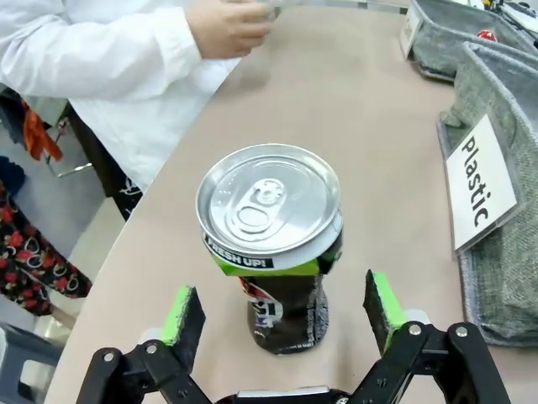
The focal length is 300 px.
What's the actual width across the dark can seen at (267, 201)? Tell me briefly.
About 1.9 inches across.
Depth estimate for the dark can seen at (267, 201), please. Tell me briefly.
Roughly 4.3 inches.
Which is closer: the Can basket seen at (445, 41), the crushed red can seen at (484, 34)? Tell me briefly.
The Can basket, by the look of it.
